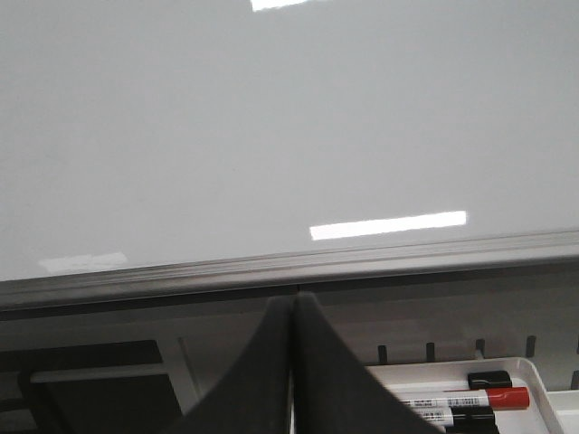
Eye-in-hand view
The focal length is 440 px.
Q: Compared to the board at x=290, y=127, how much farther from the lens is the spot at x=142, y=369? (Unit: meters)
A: 0.085
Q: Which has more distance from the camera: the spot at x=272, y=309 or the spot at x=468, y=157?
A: spot at x=468, y=157
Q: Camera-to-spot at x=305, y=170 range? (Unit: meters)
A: 0.304
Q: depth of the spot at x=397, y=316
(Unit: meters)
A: 0.346
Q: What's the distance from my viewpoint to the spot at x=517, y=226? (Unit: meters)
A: 0.281
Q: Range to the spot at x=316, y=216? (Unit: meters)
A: 0.300
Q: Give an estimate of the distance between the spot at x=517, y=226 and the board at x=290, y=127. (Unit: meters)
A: 0.161
